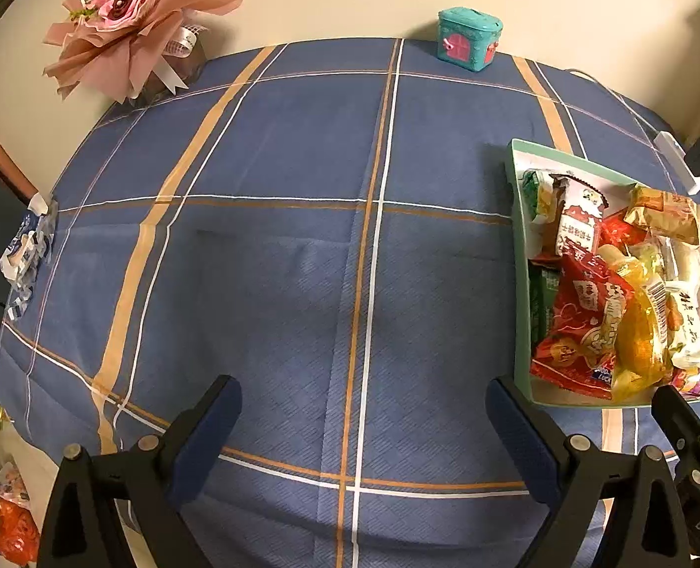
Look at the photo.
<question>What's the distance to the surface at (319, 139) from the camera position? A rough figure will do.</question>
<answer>About 29 cm</answer>
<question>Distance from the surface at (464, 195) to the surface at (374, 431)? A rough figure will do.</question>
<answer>About 20 cm</answer>
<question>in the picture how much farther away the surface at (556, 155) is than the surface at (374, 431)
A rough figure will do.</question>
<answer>About 5 cm</answer>
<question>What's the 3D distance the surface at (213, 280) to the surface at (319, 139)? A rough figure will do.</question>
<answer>About 17 cm</answer>
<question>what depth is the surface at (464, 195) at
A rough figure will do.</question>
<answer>About 24 cm</answer>
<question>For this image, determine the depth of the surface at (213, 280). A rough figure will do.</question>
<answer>About 24 cm</answer>
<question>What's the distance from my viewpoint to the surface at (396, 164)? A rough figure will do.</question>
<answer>About 26 cm</answer>
